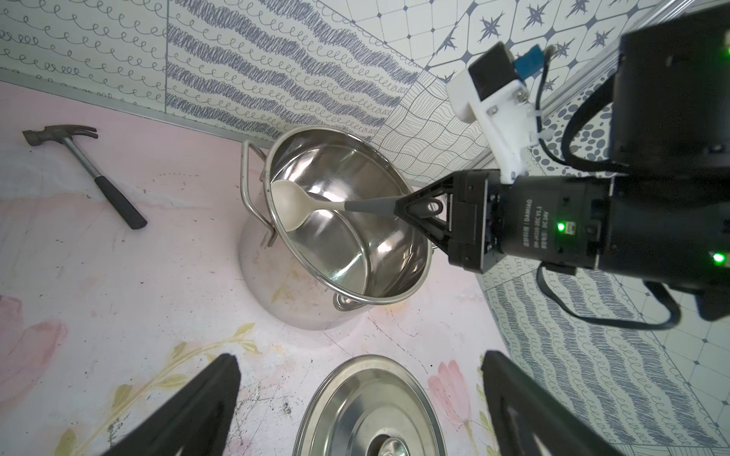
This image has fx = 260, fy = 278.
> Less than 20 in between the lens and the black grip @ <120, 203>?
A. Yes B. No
A.
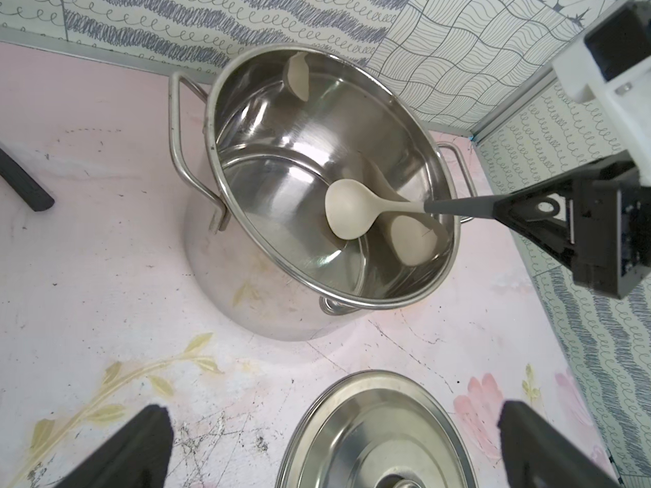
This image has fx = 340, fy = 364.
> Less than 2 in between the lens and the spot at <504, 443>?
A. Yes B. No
B.
